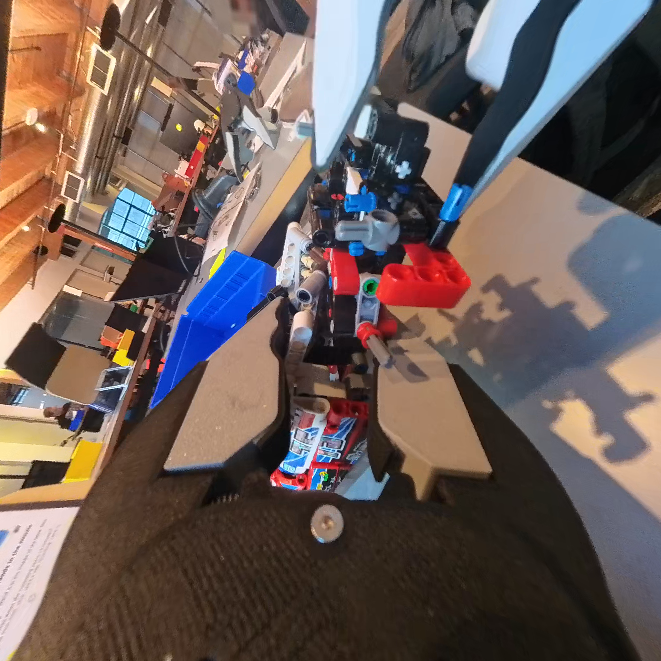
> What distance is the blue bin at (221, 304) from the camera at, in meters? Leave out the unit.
0.57
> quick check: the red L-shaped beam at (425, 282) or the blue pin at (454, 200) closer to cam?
red L-shaped beam
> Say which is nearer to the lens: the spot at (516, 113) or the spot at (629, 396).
spot at (516, 113)
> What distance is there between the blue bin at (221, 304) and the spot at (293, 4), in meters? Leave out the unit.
3.38
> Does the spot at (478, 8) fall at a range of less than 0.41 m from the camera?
nope
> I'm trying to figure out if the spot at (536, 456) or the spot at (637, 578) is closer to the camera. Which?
spot at (536, 456)
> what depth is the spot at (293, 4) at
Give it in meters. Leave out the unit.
2.44
